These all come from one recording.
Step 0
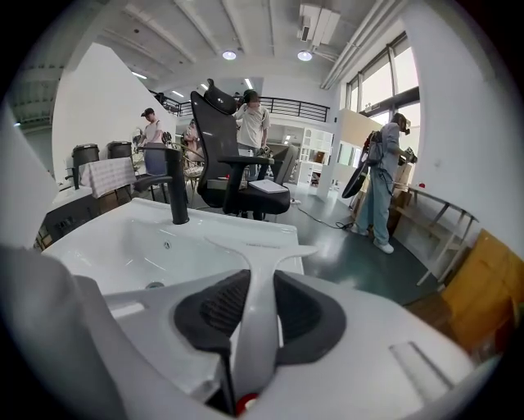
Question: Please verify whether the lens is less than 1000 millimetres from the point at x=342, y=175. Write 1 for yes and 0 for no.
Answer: 0

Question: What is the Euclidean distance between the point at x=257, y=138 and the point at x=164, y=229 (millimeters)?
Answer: 1722 millimetres.

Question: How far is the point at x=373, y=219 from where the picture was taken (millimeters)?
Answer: 1173 millimetres.

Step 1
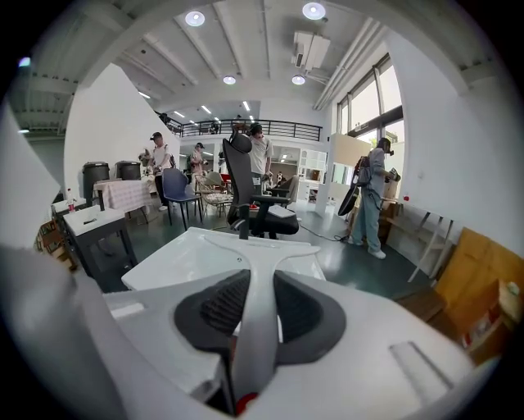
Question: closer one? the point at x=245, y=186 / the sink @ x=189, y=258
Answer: The sink @ x=189, y=258.

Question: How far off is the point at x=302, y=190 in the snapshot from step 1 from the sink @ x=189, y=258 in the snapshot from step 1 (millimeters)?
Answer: 4252 millimetres.

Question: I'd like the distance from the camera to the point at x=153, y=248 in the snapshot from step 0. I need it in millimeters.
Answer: 242 millimetres.

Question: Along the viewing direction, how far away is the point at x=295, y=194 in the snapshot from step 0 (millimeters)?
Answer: 2846 millimetres.

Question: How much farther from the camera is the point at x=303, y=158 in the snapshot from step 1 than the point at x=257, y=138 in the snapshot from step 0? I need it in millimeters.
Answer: 2515 millimetres.

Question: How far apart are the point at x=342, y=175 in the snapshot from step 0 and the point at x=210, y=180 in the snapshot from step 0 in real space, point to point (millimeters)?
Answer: 2518 millimetres.

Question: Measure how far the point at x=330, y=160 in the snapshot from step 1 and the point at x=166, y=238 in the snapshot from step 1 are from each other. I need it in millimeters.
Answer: 3330 millimetres.

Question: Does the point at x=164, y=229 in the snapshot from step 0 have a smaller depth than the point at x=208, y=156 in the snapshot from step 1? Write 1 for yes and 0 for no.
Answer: 1

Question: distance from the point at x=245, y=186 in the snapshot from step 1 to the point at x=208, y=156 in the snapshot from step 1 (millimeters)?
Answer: 5707 millimetres.

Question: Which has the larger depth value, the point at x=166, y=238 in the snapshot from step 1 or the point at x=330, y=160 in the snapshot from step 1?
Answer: The point at x=330, y=160 in the snapshot from step 1.

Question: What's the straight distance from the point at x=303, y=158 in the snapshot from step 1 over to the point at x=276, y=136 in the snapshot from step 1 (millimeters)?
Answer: 2179 millimetres.

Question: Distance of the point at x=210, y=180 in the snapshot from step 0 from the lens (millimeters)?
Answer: 687 millimetres.

